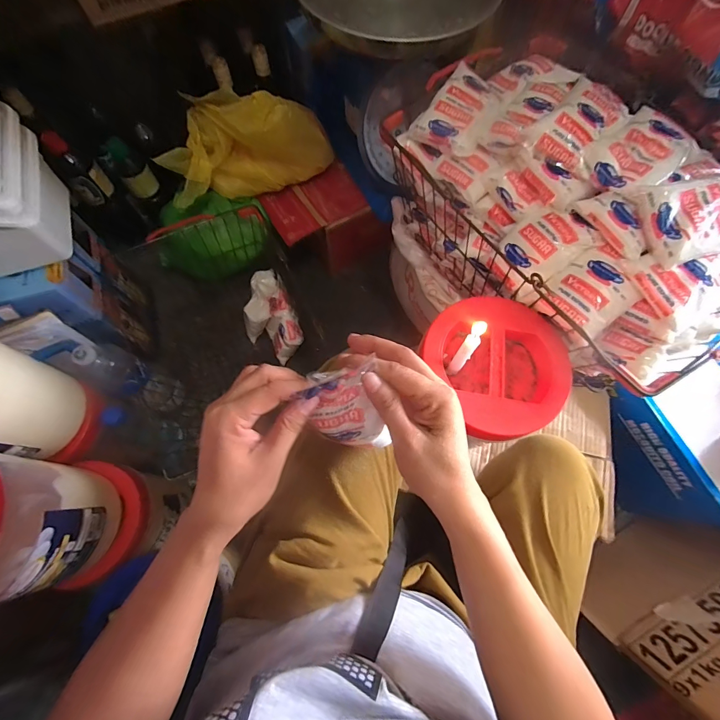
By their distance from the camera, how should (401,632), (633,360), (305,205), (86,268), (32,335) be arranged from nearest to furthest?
1. (401,632)
2. (633,360)
3. (32,335)
4. (86,268)
5. (305,205)

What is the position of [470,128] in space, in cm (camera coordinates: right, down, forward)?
(13.7, -28.8, 45.2)

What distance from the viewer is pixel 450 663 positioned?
31.6 cm

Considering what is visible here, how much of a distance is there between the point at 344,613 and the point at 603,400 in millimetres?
560

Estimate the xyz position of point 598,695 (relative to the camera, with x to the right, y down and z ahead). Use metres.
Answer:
(0.160, 0.226, 0.244)

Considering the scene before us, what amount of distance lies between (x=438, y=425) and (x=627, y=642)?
24.78 inches

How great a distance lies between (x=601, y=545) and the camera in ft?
2.343

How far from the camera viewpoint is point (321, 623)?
12.69 inches

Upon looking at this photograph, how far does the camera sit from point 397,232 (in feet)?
2.097

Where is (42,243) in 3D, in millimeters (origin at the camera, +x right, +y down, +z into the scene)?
(-443, -163, 507)

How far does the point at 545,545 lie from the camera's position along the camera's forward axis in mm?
410

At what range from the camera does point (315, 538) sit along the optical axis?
0.354 m

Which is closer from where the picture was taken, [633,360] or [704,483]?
[633,360]

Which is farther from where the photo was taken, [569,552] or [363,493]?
[569,552]

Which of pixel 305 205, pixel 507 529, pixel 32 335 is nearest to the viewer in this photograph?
pixel 507 529

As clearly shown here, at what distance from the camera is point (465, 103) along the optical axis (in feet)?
1.514

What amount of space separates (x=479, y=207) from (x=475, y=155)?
63 millimetres

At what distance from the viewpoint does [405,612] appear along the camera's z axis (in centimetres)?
34.7

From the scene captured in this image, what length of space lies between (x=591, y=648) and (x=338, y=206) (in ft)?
3.338

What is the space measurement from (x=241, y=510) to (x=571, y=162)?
48.7 centimetres

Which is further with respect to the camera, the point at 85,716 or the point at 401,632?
the point at 401,632

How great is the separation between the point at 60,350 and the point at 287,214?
1.624ft

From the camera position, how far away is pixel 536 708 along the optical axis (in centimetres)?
24.5
